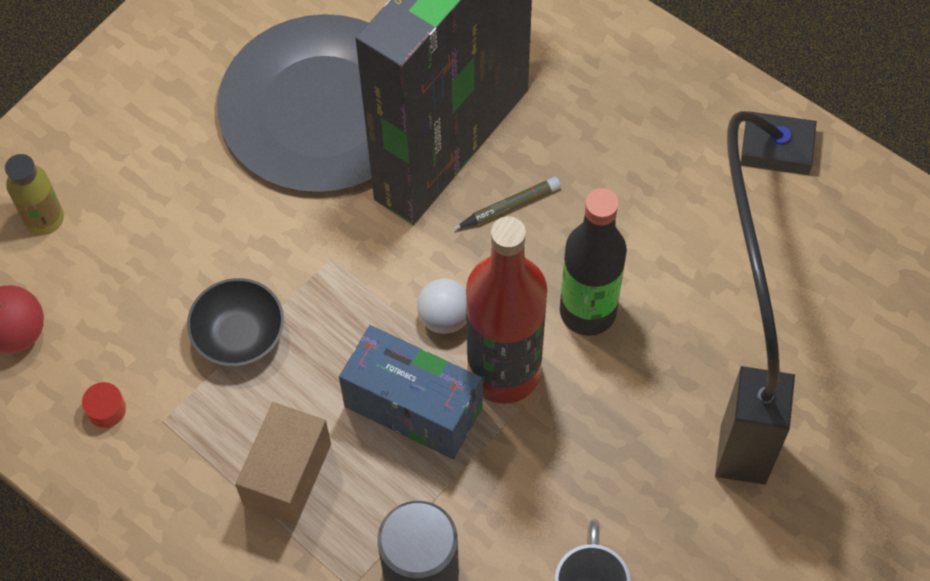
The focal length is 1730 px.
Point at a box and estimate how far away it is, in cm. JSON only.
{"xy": [437, 91], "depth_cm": 168.5}
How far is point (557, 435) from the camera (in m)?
1.744
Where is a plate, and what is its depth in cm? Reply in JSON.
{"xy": [298, 104], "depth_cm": 191.4}
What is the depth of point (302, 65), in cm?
193.7
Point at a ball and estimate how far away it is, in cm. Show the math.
Pixel: (442, 306)
Edges: (441, 279), (441, 332)
Size in the image = 332 - 279 = 53 px
Actual size ~ 5.5 cm
Distance = focal length * actual size / size in the image = 1730 * 5.5 / 53 = 179.5 cm
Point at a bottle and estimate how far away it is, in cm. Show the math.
Pixel: (593, 267)
Edges: (563, 257), (624, 266)
Size in the image = sqrt((624 - 563)**2 + (266 - 257)**2) = 62 px
Actual size ~ 5.9 cm
Distance = focal length * actual size / size in the image = 1730 * 5.9 / 62 = 164.6 cm
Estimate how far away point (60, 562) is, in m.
2.396
